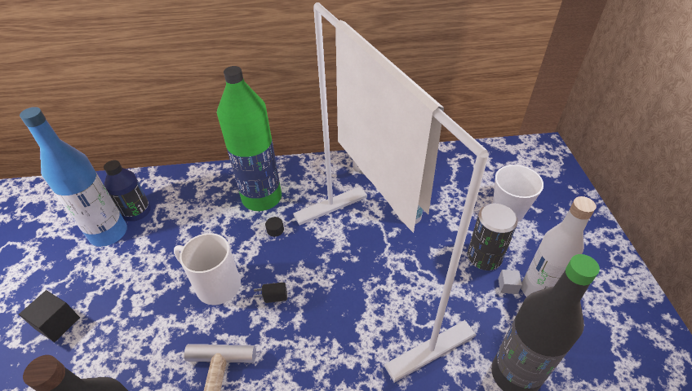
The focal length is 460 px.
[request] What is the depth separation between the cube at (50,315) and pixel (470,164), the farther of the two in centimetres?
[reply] 30.0 cm.
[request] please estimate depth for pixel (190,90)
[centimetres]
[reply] 116.0 cm.
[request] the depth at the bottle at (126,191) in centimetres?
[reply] 89.6 cm.
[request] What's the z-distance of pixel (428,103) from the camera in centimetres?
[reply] 47.5 cm.
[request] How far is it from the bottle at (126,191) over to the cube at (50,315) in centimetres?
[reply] 25.8 cm.
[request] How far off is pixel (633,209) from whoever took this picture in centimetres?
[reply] 87.2 cm.
